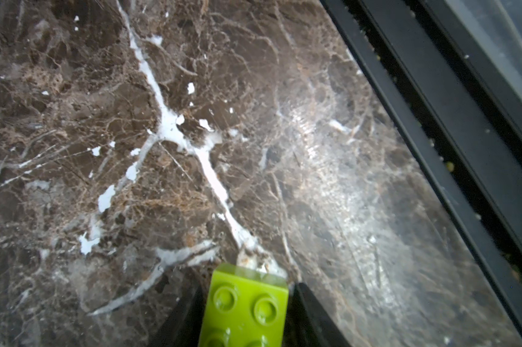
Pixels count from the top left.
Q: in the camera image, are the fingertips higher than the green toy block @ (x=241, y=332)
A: Yep.
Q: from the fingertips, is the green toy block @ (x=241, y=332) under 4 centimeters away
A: Yep.
